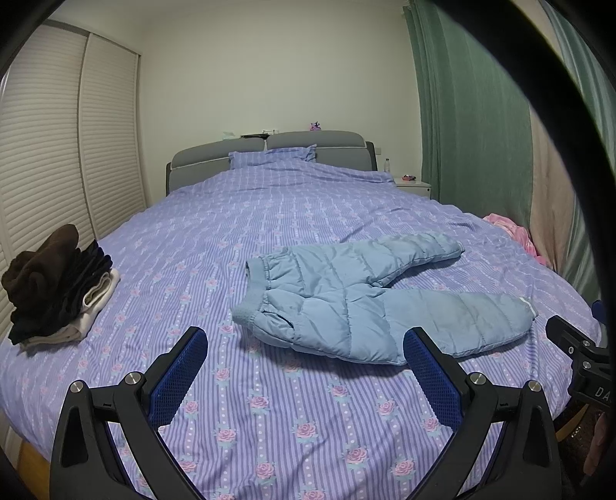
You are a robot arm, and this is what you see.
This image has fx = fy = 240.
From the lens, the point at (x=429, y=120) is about 170.0 centimetres away.
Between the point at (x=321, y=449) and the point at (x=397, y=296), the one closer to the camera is the point at (x=321, y=449).
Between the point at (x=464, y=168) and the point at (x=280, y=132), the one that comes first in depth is the point at (x=464, y=168).
